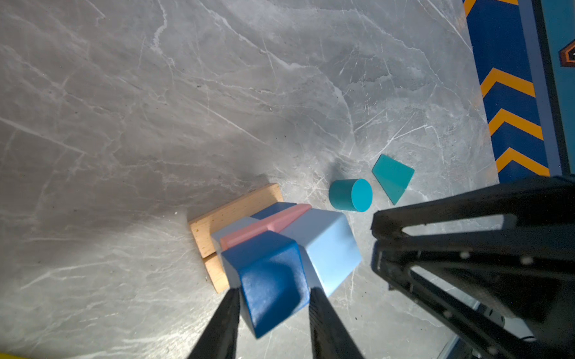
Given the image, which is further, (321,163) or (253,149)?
(321,163)

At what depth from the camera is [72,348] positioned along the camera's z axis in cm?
12.3

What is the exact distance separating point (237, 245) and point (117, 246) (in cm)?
8.7

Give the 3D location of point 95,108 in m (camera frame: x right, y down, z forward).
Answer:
(-0.124, -0.043, 0.132)

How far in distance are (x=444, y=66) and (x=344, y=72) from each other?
23.7 centimetres

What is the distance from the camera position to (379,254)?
99 mm

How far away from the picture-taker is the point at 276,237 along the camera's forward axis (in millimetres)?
111

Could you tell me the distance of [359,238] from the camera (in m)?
0.25

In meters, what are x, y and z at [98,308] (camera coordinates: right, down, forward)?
(-0.118, 0.076, 0.130)

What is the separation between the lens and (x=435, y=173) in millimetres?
344

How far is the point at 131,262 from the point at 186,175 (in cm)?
6.4

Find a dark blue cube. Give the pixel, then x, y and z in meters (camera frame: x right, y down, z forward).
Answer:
(267, 275), at (-0.009, 0.038, 0.093)

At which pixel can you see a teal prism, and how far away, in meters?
[392,176], 0.261 meters

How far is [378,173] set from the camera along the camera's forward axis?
10.46 inches

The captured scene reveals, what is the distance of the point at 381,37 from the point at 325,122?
15.4 cm

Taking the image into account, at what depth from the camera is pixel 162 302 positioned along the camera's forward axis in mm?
149

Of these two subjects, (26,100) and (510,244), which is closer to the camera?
(510,244)

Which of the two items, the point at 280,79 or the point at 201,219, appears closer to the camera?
the point at 201,219

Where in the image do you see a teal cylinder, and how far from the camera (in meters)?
[350, 194], 0.207 meters

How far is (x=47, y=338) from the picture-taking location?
11.8cm
